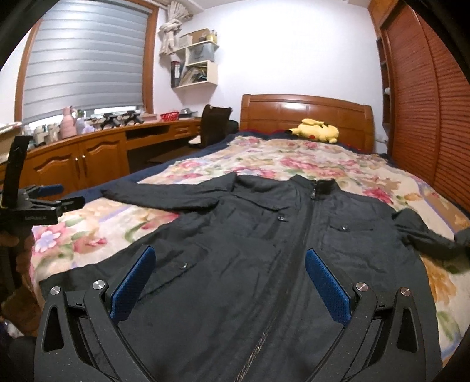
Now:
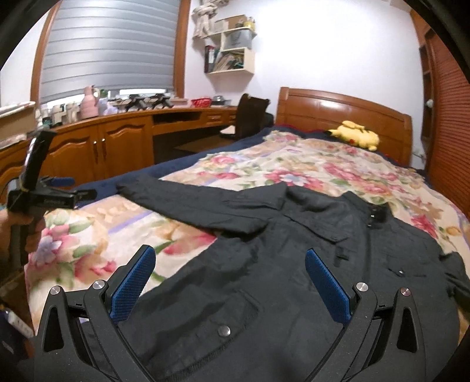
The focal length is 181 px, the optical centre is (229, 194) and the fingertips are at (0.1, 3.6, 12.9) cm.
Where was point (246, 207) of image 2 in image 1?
[203, 192]
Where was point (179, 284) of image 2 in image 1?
[150, 239]
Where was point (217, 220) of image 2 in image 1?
[180, 203]
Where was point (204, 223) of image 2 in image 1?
[170, 206]
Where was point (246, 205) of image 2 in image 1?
[203, 191]
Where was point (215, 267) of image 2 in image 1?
[177, 227]
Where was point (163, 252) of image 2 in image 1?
[141, 228]
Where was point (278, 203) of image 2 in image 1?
[228, 187]
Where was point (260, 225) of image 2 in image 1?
[212, 202]
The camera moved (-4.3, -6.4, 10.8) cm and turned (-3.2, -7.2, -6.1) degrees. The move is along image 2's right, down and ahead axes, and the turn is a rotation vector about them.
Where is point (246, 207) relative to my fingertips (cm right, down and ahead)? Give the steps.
In image 1: (203, 192)
Lens distortion: small
Without the rotation = (203, 192) rotated by (3.2, 7.2, 6.1) degrees = (227, 180)
Shift in y = 180 − 207 = -27 px
Pixels from centre = 180 − 194 = -14 px
Depth = (focal length × move down − pixels from centre × move ahead) ÷ shift = (181 × (-6.4) − (-14) × 10.8) ÷ (-27) = (-1158.4 − (-151.2)) ÷ (-27) = -1007.2 ÷ (-27) = 37.3 cm
Right of the camera = (x − centre x) × depth ÷ focal length = (246 − 229) × 37.3 ÷ 181 = 3.5 cm
Down from the camera = (y − centre y) × depth ÷ focal length = (207 − 194) × 37.3 ÷ 181 = 2.7 cm
Offset = (right, down, depth) − fingertips = (3.5, 2.7, 37.3) − (0.1, 3.6, 12.9) = (3.4, -0.9, 24.4) cm
Between the fingers? no
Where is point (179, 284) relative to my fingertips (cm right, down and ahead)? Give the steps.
In image 1: (150, 239)
Lens distortion: too large to triangulate
Depth by eye ≈ 20.3 cm
Right of the camera ≈ -6.5 cm
Down from the camera ≈ 11.3 cm
Offset = (right, down, depth) − fingertips = (-6.5, 11.3, 20.3) − (0.1, 3.6, 12.9) = (-6.6, 7.7, 7.4) cm
Between the fingers? no
